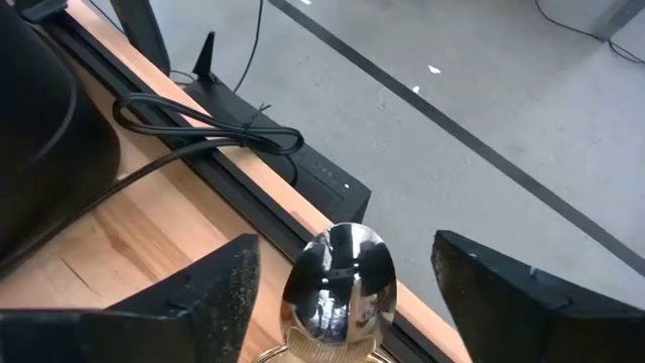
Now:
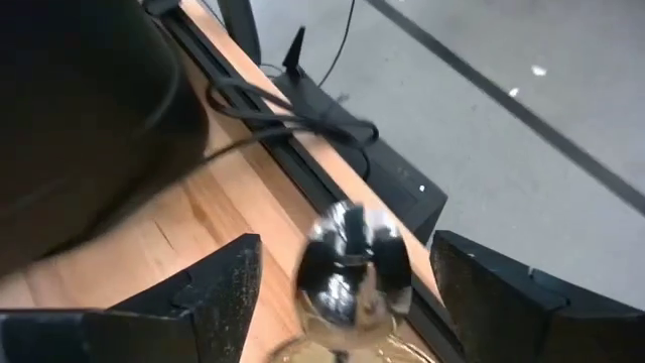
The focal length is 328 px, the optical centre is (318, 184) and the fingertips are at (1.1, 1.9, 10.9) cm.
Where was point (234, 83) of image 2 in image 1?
[145, 98]
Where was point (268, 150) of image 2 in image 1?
[191, 167]
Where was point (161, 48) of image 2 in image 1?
[53, 62]
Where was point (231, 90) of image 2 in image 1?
[142, 106]
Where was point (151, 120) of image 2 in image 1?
[53, 141]
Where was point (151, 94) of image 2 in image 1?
[52, 115]
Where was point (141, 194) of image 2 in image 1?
[44, 229]
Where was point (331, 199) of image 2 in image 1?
[263, 210]
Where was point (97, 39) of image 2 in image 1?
out of view
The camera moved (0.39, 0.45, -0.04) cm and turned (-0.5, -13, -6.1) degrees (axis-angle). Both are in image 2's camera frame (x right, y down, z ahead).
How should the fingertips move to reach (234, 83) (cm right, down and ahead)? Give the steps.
In image 1: (145, 98)
Lens distortion: small
Without the rotation = (145, 98) rotated by (0.5, 13, 6.1) degrees = (240, 89)
Shift in x = 240 - 234 = 6 px, too small to triangulate
Estimated depth ≈ 23.0 cm
Right of the camera = (x - centre x) × depth / focal length = (234 - 318) × 23.0 / 328 = -5.9 cm
Down from the camera = (y - centre y) × depth / focal length = (83 - 184) × 23.0 / 328 = -7.1 cm
Offset = (right, down, depth) - fingertips = (-5.9, -7.1, 23.0) - (1.1, 1.9, 10.9) = (-7.0, -9.0, 12.1) cm
Between the fingers? no
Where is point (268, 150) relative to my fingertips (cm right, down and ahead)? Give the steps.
In image 1: (191, 167)
Lens distortion: small
Without the rotation = (191, 167) rotated by (0.5, 13, 6.1) degrees = (273, 156)
Shift in y = 156 - 150 = 6 px, too small to triangulate
Estimated depth ≈ 24.1 cm
Right of the camera = (x - centre x) × depth / focal length = (268 - 318) × 24.1 / 328 = -3.7 cm
Down from the camera = (y - centre y) × depth / focal length = (150 - 184) × 24.1 / 328 = -2.5 cm
Offset = (right, down, depth) - fingertips = (-3.7, -2.5, 24.1) - (1.1, 1.9, 10.9) = (-4.8, -4.4, 13.2) cm
Between the fingers? no
